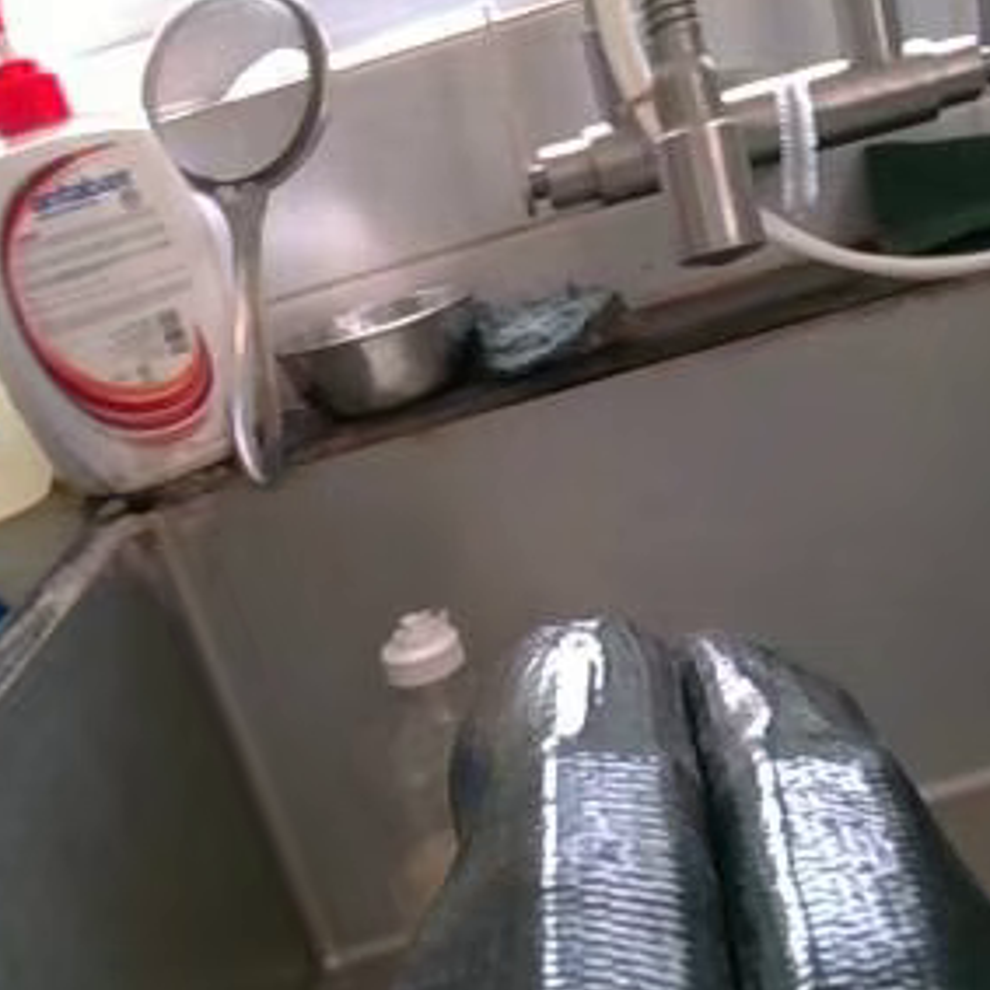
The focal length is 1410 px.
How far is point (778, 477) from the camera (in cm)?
57.1
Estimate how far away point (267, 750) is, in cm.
59.4
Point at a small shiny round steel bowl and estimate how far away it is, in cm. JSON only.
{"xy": [383, 358], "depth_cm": 54.7}
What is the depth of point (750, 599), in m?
0.59
